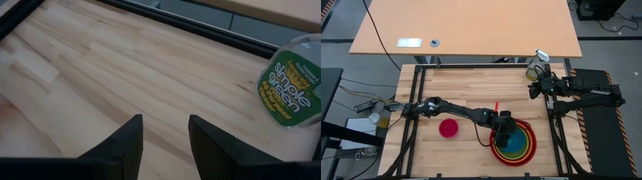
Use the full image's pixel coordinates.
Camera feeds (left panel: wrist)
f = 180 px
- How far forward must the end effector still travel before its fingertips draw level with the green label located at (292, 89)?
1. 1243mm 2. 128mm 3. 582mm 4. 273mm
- 2
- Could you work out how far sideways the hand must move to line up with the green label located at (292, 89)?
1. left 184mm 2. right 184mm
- 2
